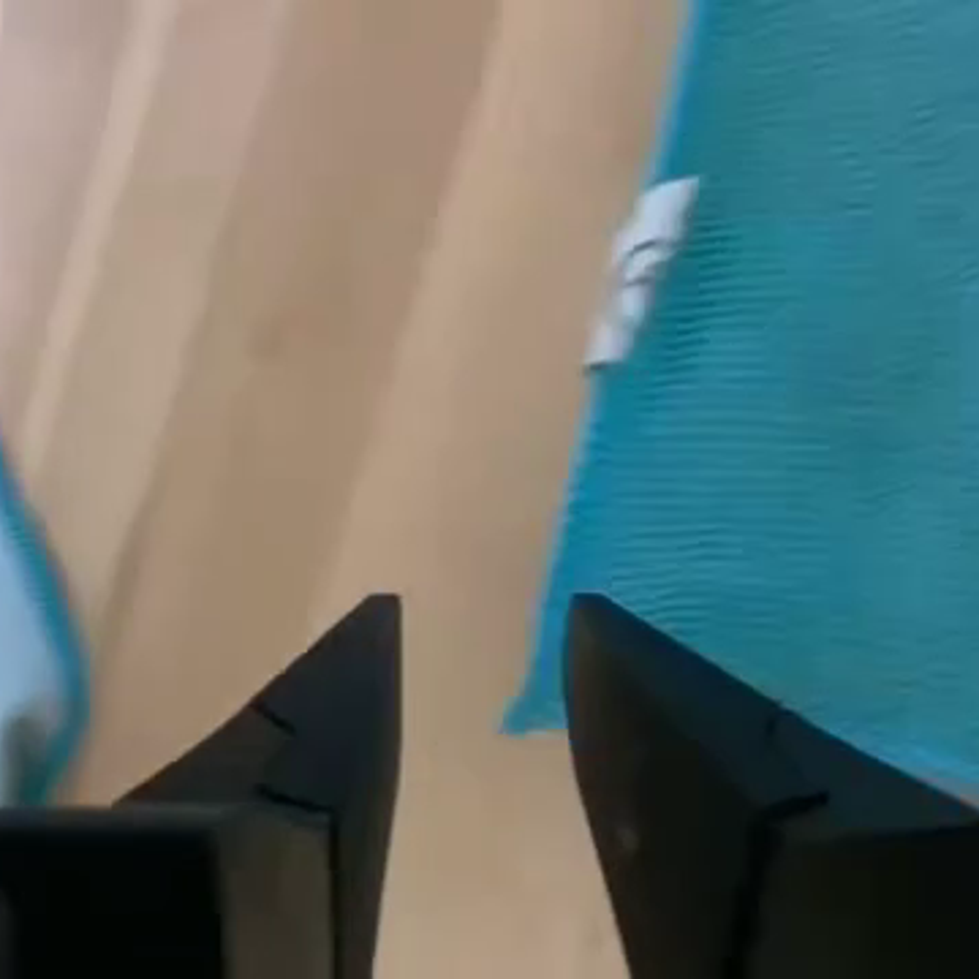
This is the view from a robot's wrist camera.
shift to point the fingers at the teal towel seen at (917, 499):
right by 62 mm / up by 13 mm
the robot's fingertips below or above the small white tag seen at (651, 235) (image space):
below
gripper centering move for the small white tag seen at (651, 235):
right by 30 mm / up by 47 mm
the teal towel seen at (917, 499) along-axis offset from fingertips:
19 mm
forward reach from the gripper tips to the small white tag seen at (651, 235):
52 mm
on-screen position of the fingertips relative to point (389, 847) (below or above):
above
